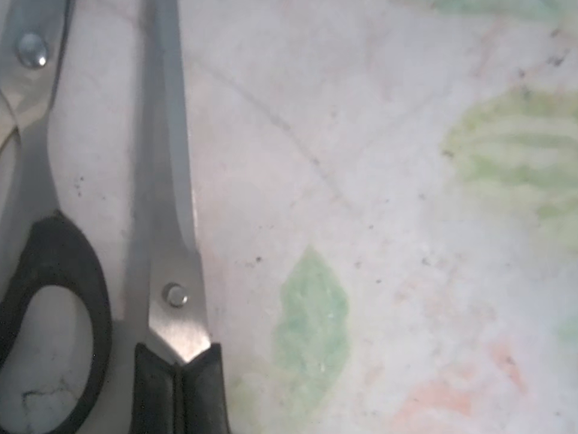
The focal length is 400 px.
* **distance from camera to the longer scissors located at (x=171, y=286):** 0.083 meters
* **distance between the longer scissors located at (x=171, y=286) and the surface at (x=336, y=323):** 0.039 meters
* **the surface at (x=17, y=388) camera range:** 0.074 meters
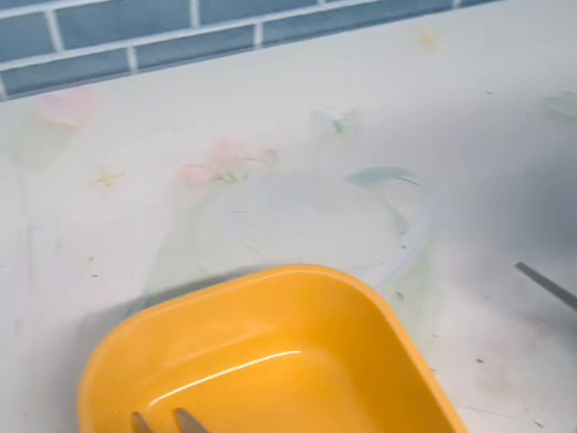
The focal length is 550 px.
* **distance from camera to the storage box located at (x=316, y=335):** 0.324 meters
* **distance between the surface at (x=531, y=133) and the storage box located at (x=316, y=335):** 0.277 meters
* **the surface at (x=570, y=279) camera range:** 0.393 meters
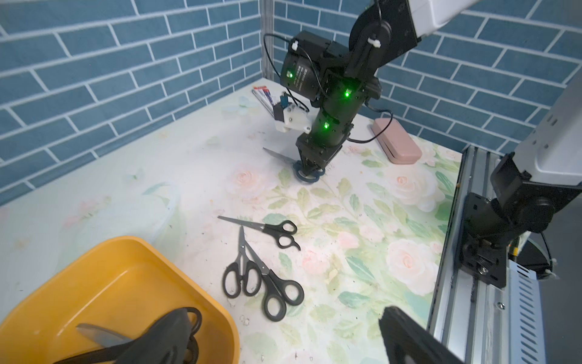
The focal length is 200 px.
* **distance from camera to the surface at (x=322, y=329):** 0.279 meters
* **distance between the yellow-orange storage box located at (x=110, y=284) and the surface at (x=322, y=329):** 0.308 meters
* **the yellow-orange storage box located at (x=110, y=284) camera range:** 0.294 meters
